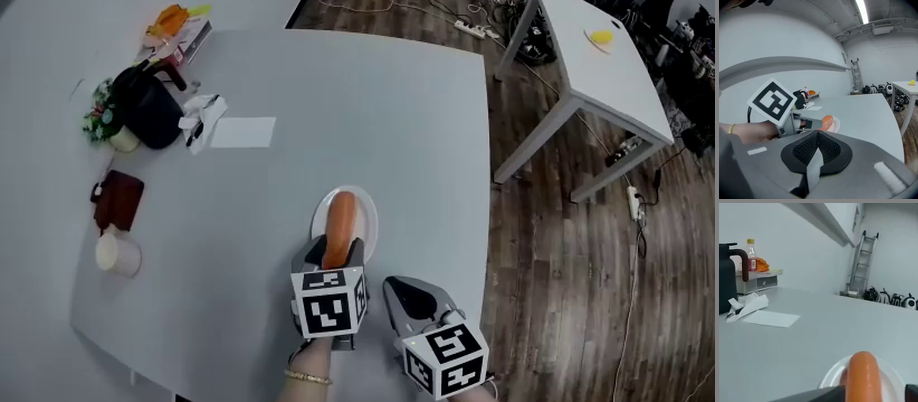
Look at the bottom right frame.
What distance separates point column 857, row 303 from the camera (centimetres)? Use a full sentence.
In this image, the depth of point column 857, row 303 is roughly 56 cm.
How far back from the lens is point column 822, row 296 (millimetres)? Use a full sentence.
From where the picture was taken, point column 822, row 296 is about 634 mm away.
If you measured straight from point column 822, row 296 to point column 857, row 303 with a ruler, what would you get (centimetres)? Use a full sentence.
The estimated distance from point column 857, row 303 to point column 822, row 296 is 18 cm.
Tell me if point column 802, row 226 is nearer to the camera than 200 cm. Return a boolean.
True
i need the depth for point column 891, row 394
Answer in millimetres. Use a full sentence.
The distance between the lens and point column 891, row 394 is 121 mm.
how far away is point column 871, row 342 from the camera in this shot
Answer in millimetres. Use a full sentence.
Point column 871, row 342 appears at a camera distance of 261 mm.
